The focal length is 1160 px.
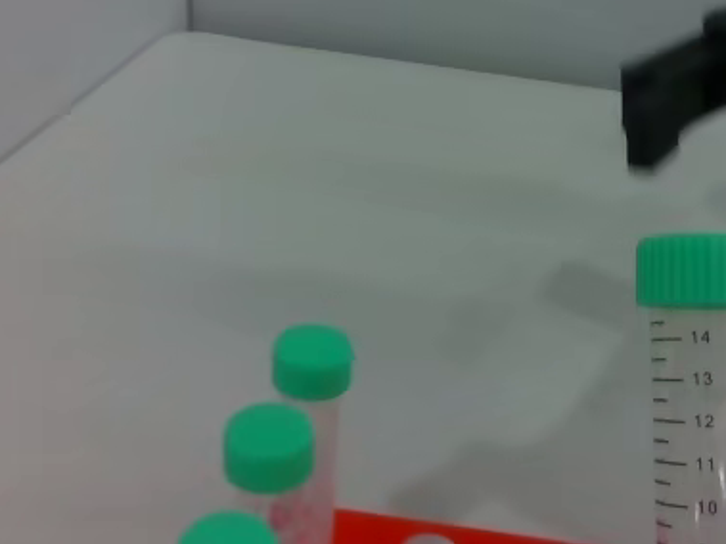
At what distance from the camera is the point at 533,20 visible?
0.774m

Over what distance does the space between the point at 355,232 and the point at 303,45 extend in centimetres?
27.1

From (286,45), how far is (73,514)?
1.527 feet

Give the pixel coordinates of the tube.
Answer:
(703, 456)

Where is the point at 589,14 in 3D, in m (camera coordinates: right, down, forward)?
(0.150, -0.172, 0.764)

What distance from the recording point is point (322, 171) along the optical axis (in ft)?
2.108

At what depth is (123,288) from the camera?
0.529 meters

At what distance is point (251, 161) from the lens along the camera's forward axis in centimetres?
64.5

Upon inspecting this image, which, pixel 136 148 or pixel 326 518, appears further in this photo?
pixel 136 148

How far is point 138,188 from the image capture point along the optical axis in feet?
1.999

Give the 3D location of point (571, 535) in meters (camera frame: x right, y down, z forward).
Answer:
(0.073, 0.093, 0.413)

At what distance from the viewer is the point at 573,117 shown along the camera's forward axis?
0.733 m

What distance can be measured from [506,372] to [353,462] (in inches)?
3.52

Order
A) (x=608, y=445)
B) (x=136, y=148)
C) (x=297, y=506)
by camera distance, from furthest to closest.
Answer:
(x=136, y=148) > (x=608, y=445) > (x=297, y=506)

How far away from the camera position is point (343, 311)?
1.721 feet

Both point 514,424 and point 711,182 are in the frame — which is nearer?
point 514,424

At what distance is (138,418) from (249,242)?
141 millimetres

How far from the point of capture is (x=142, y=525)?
1.332 ft
